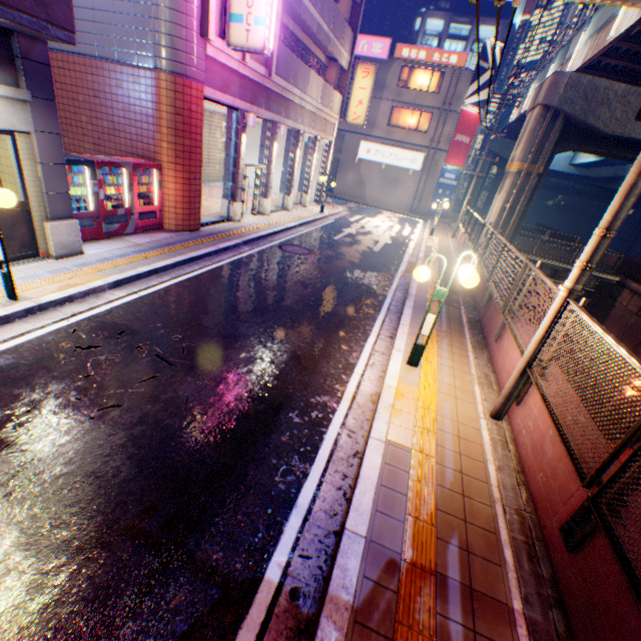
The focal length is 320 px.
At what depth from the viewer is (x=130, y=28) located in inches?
350

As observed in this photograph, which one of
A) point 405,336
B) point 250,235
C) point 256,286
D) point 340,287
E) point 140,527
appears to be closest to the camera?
point 140,527

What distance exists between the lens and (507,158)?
128 feet

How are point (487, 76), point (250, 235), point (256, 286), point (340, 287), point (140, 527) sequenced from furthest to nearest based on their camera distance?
point (487, 76) → point (250, 235) → point (340, 287) → point (256, 286) → point (140, 527)

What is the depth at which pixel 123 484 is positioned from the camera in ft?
11.5

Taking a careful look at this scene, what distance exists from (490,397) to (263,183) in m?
14.3

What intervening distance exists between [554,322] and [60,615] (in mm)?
6113

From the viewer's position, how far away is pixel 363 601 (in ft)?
9.18

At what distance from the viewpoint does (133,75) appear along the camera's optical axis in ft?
30.8

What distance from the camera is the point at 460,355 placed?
722cm

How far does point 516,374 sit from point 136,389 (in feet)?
18.9

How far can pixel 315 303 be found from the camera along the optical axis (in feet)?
28.4

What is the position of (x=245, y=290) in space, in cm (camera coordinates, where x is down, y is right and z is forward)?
(-79, -198, 852)

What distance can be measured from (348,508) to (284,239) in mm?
11917

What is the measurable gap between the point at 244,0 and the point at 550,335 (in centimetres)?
1188

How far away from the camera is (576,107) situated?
53.3ft

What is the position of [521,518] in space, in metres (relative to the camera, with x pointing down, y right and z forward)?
(2.33, 2.37, 3.78)

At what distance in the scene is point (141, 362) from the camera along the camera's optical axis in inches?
208

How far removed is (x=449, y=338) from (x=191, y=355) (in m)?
5.89

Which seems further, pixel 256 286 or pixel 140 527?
pixel 256 286

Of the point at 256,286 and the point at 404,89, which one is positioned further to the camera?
the point at 404,89

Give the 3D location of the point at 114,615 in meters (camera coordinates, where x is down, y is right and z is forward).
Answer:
(2.37, -1.65, 2.57)

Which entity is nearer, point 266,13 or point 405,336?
point 405,336
